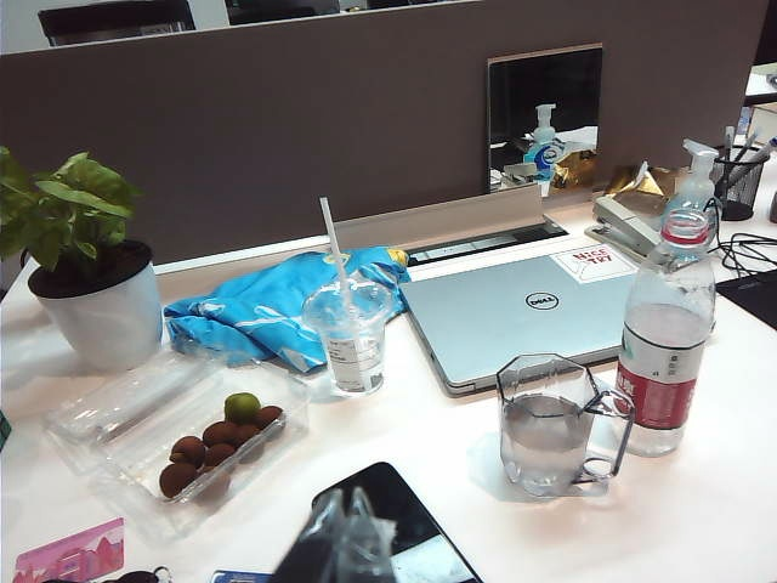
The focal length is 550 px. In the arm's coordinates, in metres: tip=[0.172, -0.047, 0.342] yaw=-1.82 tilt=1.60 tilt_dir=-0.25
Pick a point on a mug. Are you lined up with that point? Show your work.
Mug: pixel (553, 425)
Where the gripper would land, going straight down: below the picture
Gap right in the picture ≈ 0.104 m
Gap up in the picture ≈ 0.265 m
Picture right, in the arm's axes = (cos(yaw), sin(yaw)) = (cos(-1.82), sin(-1.82)) = (-0.247, -0.969)
Picture up, in the arm's axes = (-sin(yaw), cos(yaw)) = (0.969, -0.247)
Move = gap right × picture right + gap up × picture up = 0.104 × (-0.247, -0.969) + 0.265 × (0.969, -0.247) = (0.231, -0.166) m
Goal = tip + move = (0.172, -0.047) + (0.231, -0.166) = (0.403, -0.213) m
Length of the move = √(0.231² + (-0.166)²) = 0.284 m
Lined up (within 0.02 m)? 0.284 ≥ 0.02, so no
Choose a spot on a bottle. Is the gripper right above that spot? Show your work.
Bottle: pixel (667, 329)
Where the gripper would land, going straight down: below the picture
Gap right in the picture ≈ 0.202 m
Gap up in the picture ≈ 0.310 m
Picture right, in the arm's axes = (cos(yaw), sin(yaw)) = (cos(-1.82), sin(-1.82)) = (-0.247, -0.969)
Picture up, in the arm's axes = (-sin(yaw), cos(yaw)) = (0.969, -0.247)
Move = gap right × picture right + gap up × picture up = 0.202 × (-0.247, -0.969) + 0.310 × (0.969, -0.247) = (0.250, -0.272) m
Goal = tip + move = (0.172, -0.047) + (0.250, -0.272) = (0.422, -0.319) m
Length of the move = √(0.250² + (-0.272)²) = 0.369 m
Lined up (within 0.02 m)? 0.369 ≥ 0.02, so no
